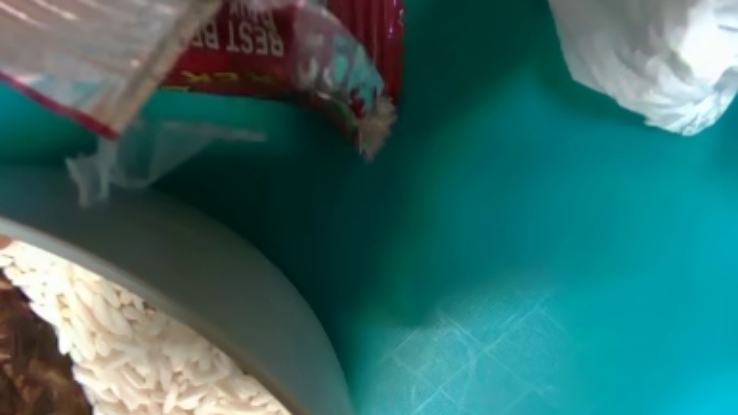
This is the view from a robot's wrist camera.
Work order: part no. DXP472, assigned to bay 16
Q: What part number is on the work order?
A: DXP472
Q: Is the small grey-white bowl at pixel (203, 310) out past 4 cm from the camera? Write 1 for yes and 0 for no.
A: 1
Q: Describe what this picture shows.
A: A pale bowl with white rice and something brown sits on a teal surface, with a red printed packet and clear wrapping above it and a crumpled white bag at the upper right.
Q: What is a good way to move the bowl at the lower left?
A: Keep it level and move it slowly so that nothing spills out.
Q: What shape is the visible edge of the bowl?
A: Its edge is a smooth curve, like part of a circle.
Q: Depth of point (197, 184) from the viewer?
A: About 10.6 cm.
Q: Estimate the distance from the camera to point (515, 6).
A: About 9.5 cm.
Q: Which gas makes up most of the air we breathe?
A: Nitrogen
